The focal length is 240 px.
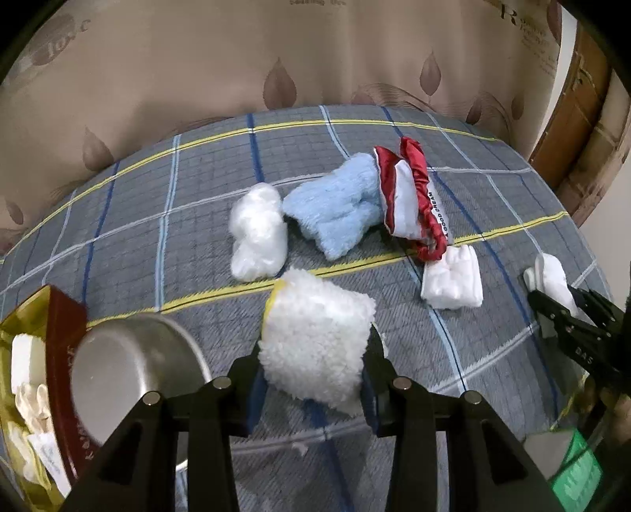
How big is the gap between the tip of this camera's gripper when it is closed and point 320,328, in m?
0.032

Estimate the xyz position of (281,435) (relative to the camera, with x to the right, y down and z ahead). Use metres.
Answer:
(-0.018, 0.099, 0.120)

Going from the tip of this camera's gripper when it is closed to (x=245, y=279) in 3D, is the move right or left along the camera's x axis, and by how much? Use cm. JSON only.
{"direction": "left", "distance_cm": 4.6}

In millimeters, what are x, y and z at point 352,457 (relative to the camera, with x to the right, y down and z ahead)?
(25, 113, 112)

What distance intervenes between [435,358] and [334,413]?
78 millimetres

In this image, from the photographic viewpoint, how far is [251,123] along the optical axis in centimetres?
26.7

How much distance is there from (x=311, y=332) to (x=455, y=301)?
0.371 ft

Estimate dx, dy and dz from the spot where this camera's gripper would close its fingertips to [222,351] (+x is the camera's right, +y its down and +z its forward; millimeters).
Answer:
(-59, 19, 17)

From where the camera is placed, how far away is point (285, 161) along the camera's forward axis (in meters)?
0.246

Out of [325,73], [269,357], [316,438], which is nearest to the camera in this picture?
[269,357]

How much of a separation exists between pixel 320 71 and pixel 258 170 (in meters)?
0.178

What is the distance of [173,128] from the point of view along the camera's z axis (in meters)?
0.251

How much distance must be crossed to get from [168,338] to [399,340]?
157 mm

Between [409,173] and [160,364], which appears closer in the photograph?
[160,364]

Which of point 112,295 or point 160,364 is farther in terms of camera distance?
point 112,295

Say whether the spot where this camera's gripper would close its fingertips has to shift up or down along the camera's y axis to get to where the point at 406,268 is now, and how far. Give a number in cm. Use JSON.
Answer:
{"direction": "up", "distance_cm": 3.7}

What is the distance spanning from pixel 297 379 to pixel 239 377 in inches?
1.04

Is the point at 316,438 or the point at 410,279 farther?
the point at 410,279

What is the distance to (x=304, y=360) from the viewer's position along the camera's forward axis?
0.097 m

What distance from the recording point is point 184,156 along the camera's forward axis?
24.6 centimetres

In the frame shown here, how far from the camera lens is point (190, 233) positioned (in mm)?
196

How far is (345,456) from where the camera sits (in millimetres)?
113

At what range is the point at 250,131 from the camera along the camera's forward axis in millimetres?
264

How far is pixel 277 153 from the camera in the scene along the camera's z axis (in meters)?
0.253

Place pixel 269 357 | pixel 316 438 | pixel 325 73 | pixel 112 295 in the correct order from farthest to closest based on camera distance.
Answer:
pixel 325 73, pixel 112 295, pixel 316 438, pixel 269 357

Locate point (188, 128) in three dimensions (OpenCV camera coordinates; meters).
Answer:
(-0.171, -0.199, 0.262)

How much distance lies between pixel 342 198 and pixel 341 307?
91mm
